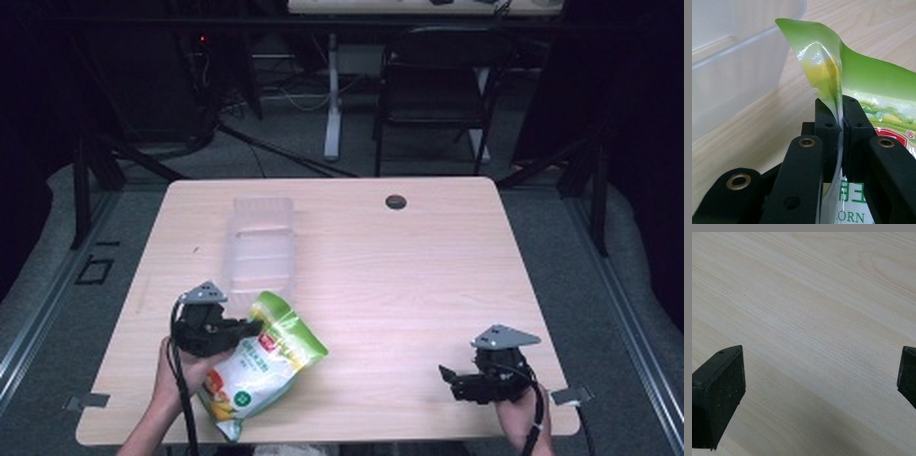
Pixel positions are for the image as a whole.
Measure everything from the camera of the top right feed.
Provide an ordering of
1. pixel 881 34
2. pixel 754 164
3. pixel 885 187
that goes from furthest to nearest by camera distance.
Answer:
1. pixel 881 34
2. pixel 754 164
3. pixel 885 187

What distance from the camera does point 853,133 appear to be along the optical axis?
0.267 feet

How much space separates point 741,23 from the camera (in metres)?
0.208

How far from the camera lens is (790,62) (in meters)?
0.232

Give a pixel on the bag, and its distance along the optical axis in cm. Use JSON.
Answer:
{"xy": [903, 112], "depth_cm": 14.7}

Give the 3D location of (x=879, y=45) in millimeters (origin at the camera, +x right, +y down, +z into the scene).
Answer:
(107, -94, 277)

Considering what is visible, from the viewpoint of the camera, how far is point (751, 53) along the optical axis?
0.126 m

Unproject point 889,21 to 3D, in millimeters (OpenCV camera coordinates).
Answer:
(136, -143, 310)

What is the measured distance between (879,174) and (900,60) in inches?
9.90

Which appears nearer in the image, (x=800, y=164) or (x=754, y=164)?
(x=800, y=164)

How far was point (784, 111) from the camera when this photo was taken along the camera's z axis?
201 millimetres

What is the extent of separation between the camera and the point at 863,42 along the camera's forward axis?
27.3 cm

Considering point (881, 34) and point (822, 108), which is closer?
point (822, 108)

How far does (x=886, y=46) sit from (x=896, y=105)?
168mm

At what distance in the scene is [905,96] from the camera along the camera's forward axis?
14.7 cm

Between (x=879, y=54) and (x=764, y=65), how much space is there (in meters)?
0.180

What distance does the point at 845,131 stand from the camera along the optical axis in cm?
8.7

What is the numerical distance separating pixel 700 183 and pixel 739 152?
35 millimetres
